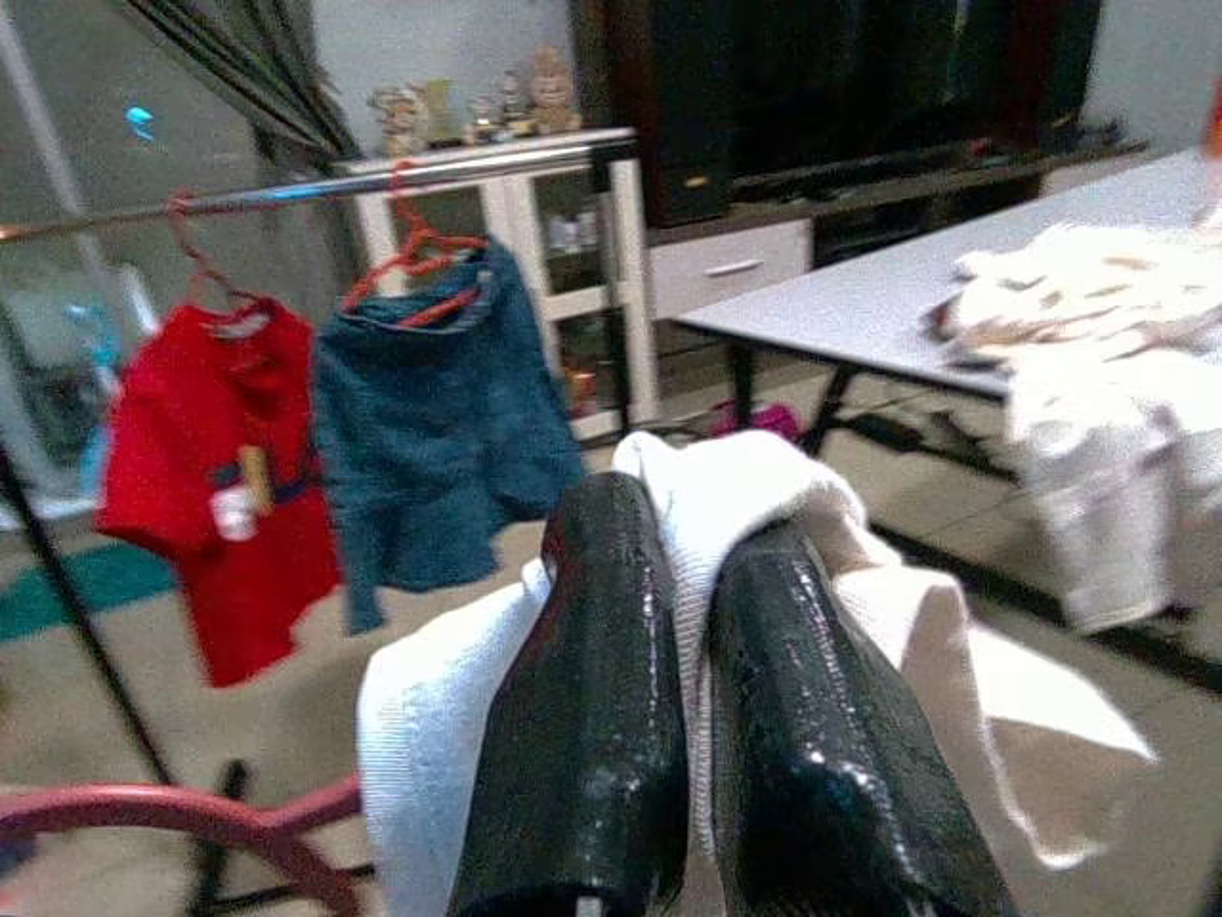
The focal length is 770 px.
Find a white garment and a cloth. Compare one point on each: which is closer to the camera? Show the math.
White garment: at (430, 686), depth ≈ 10.5 cm
Cloth: at (214, 390), depth ≈ 81.6 cm
Depths: 10.5 < 81.6
Closer: white garment
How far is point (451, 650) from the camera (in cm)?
10.7
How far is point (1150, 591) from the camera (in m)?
0.552
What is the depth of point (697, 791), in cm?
7.3
